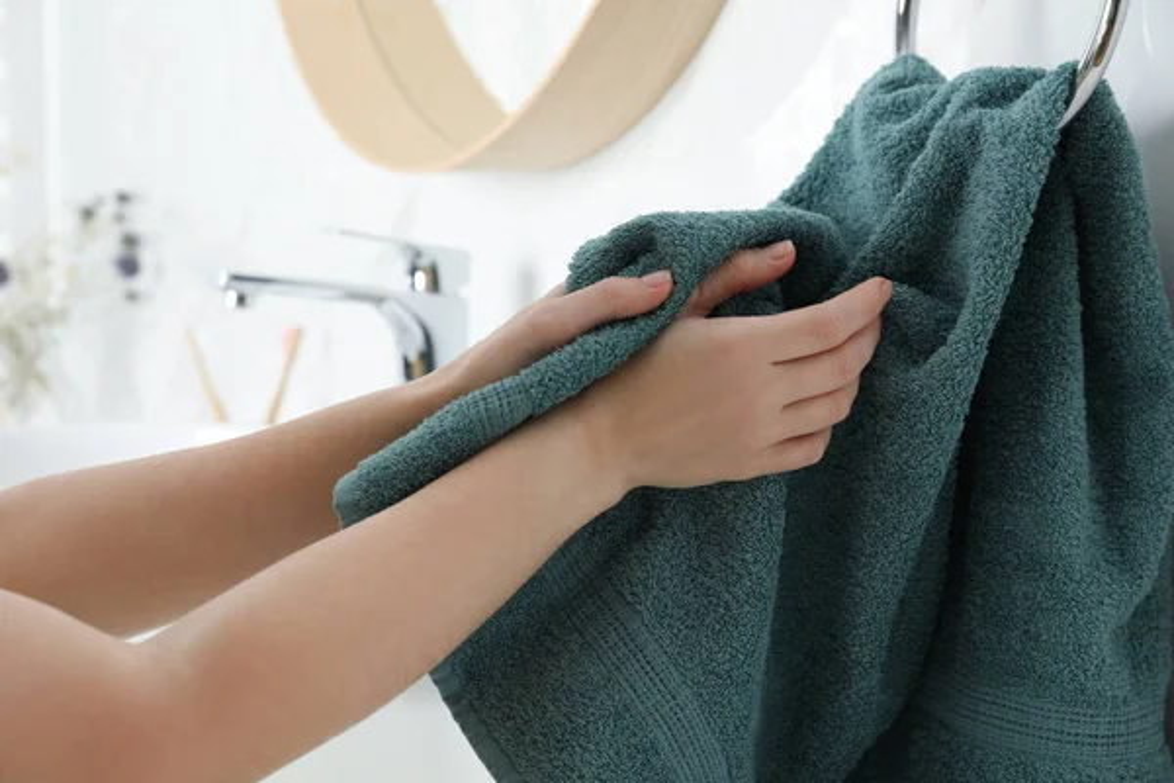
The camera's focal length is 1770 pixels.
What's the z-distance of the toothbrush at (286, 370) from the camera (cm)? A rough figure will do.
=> approximately 135 centimetres
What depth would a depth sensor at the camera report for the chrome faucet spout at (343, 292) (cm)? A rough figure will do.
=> approximately 117 centimetres
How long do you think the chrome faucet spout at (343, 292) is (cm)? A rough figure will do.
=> approximately 15 centimetres
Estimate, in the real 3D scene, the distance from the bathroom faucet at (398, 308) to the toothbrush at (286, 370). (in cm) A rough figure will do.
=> approximately 20 centimetres
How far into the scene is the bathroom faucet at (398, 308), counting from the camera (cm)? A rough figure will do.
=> approximately 118 centimetres
